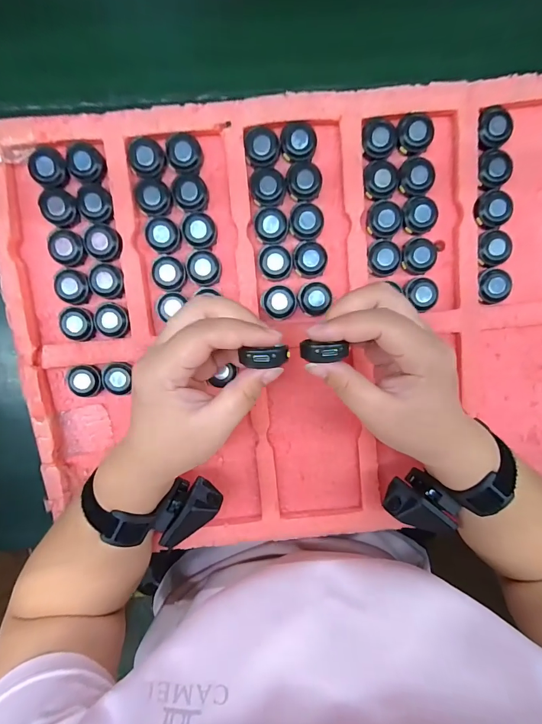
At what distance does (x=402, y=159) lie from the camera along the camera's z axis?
1.081ft

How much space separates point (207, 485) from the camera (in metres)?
0.29

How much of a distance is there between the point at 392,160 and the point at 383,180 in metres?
0.03

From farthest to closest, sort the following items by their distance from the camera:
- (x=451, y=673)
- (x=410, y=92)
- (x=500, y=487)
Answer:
(x=410, y=92) → (x=500, y=487) → (x=451, y=673)

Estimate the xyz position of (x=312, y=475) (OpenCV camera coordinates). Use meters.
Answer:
(0.040, 0.112, 0.344)

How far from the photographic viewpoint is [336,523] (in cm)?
33.5

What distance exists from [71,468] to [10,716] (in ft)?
0.59

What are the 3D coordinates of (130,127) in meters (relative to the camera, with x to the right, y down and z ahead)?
(-0.114, -0.188, 0.320)

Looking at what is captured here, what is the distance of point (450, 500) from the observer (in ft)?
0.90

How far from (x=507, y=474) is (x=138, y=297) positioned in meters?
0.33

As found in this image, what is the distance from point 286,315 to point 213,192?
0.12 meters

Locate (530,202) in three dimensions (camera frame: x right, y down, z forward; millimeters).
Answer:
(229, -138, 337)

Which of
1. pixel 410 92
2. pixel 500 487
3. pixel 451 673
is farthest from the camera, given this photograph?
pixel 410 92

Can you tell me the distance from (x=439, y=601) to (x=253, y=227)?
0.33 m

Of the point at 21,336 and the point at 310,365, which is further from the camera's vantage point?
the point at 21,336

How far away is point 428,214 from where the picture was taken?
0.33 metres

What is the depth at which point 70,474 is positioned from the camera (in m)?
0.34

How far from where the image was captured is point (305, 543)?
0.35m

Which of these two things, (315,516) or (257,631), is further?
(315,516)

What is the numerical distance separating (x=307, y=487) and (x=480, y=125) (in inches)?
13.68

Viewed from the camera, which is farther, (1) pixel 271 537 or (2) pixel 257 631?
(1) pixel 271 537

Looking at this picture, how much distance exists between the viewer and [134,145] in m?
0.32

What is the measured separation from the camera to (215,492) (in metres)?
0.29
